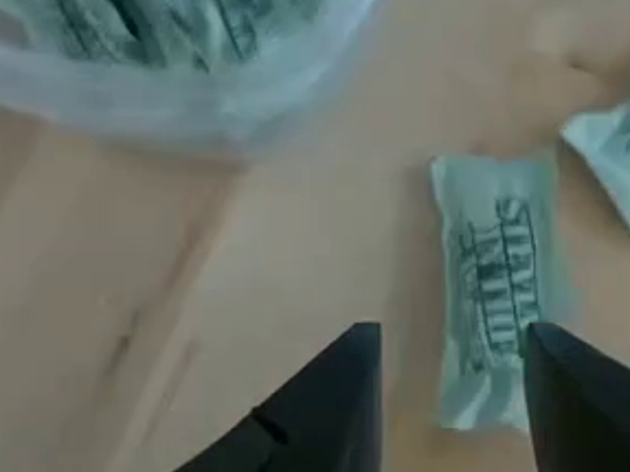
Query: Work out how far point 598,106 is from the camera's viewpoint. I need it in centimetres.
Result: approx. 15.3 centimetres
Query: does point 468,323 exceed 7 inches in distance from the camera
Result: nope
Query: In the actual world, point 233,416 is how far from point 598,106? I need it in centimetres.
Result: approx. 10.1 centimetres
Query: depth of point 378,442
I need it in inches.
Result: approx. 3.9 inches
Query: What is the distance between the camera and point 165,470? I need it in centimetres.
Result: approx. 13.6 centimetres
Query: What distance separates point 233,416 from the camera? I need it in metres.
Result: approx. 0.138 metres
